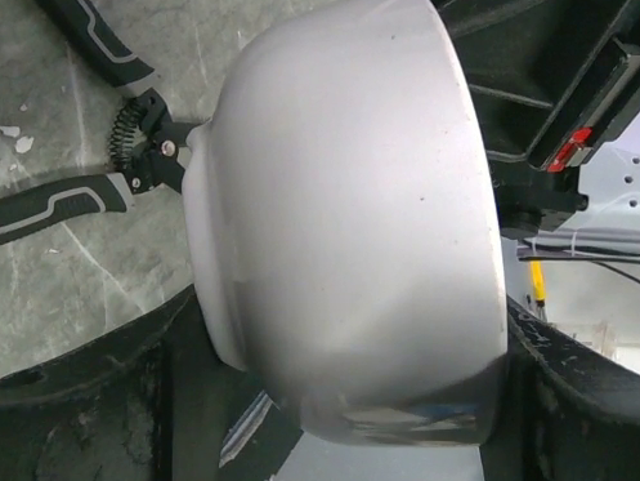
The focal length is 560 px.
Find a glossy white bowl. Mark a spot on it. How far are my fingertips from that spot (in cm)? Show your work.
Where the fingertips would meet: pixel (356, 279), depth ≈ 14.9 cm
Glossy white bowl: pixel (341, 203), depth ≈ 8.9 cm
Forward = object depth - fingertip depth = 8.9 - 14.9 = -6.0 cm
Right of the fingertips ≈ 0.0 cm
Down from the fingertips ≈ -1.9 cm
Distance = √(forward² + right² + down²) = √((-6.0)² + 0.0² + (-1.9)²) = 6.3 cm
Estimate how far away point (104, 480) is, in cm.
6.7
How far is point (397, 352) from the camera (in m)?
0.091
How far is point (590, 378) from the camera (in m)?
0.078
